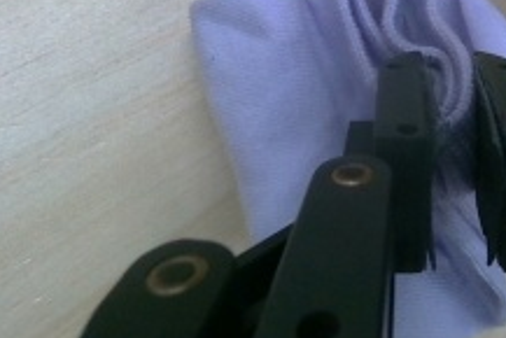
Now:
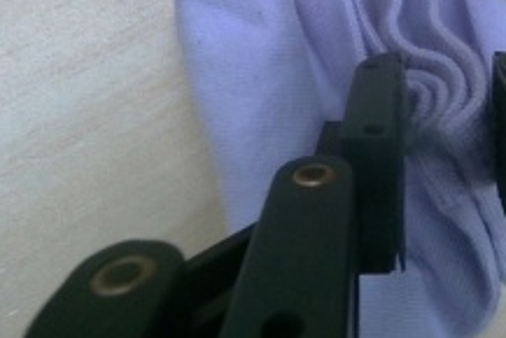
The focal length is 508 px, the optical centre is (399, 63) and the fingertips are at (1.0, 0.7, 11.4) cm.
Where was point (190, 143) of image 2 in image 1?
[202, 145]
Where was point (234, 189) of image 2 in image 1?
[250, 193]
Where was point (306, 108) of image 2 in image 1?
[314, 113]
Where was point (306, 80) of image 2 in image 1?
[312, 85]
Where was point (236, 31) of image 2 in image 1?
[244, 44]
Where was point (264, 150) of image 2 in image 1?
[275, 155]
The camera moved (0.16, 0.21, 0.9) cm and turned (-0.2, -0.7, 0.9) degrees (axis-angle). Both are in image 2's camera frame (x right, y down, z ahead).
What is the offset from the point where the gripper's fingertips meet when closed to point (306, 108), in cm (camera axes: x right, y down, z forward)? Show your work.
Match in image 1: (314, 113)
Lens distortion: small
Corrected for the turn = (314, 113) rotated by (0.2, 0.7, -0.9) degrees = (321, 112)
Parallax in x = 321 − 306 = 15 px
Pixels from centre = 321 − 399 = -78 px
Depth = (focal length × move right − pixels from centre × move ahead) / parallax = (508 × 0.16 − (-78) × 0.9) / 15 = (81.28 − (-70.2)) / 15 = 151.48 / 15 = 10.1 cm
Right of the camera = (x − centre x) × depth / focal length = (306 − 399) × 10.1 / 508 = -1.8 cm
Down from the camera = (y − centre y) × depth / focal length = (108 − 63) × 10.1 / 508 = 0.9 cm
From the fingertips = (right, down, depth) − fingertips = (-1.8, 0.9, 10.1) − (1.0, 0.7, 11.4) = (-2.8, 0.2, -1.3) cm
Is that point where the fingertips would close? maybe
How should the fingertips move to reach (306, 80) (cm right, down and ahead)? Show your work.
Match in image 1: (312, 85)
Lens distortion: small
Corrected for the turn = (312, 85) rotated by (0.2, 0.7, -0.9) degrees = (319, 84)
Parallax in x = 319 − 306 = 13 px
Pixels from centre = 319 − 399 = -80 px
Depth = (focal length × move right − pixels from centre × move ahead) / parallax = (508 × 0.16 − (-80) × 0.9) / 13 = (81.28 − (-72)) / 13 = 153.28 / 13 = 11.8 cm
Right of the camera = (x − centre x) × depth / focal length = (306 − 399) × 11.8 / 508 = -2.2 cm
Down from the camera = (y − centre y) × depth / focal length = (80 − 63) × 11.8 / 508 = 0.4 cm
From the fingertips = (right, down, depth) − fingertips = (-2.2, 0.4, 11.8) − (1.0, 0.7, 11.4) = (-3.2, -0.3, 0.4) cm
Is that point where the fingertips would close? maybe
